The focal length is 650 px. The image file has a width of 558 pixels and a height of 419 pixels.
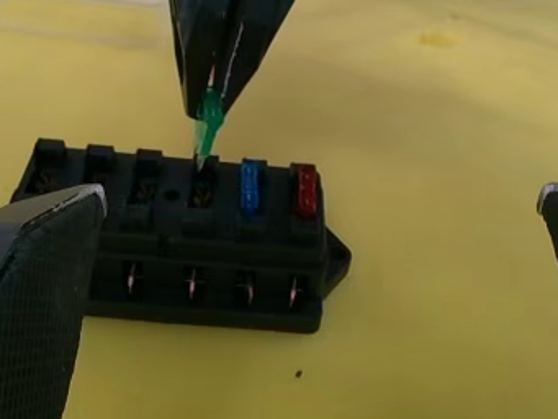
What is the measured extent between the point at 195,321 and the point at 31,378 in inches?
4.61

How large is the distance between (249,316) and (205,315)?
13 mm

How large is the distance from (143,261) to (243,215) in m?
0.031

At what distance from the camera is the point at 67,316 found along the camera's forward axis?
8.7 cm

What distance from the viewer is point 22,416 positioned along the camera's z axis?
71 millimetres

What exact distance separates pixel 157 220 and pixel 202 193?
15 millimetres

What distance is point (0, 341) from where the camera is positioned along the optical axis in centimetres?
6.5

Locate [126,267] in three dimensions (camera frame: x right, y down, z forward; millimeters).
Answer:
(-43, 16, 182)

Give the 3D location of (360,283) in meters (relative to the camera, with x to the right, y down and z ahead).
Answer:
(0.026, 0.023, 0.210)

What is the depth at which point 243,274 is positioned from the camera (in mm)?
186

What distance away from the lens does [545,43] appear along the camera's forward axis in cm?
34.8

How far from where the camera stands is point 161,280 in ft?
0.608

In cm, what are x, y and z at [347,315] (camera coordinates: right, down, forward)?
(2.1, 3.2, 20.0)

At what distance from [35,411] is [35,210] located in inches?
0.98

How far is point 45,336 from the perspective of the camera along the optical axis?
7.7cm

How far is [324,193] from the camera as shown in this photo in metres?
0.236

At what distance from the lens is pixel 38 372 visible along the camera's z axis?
76 millimetres
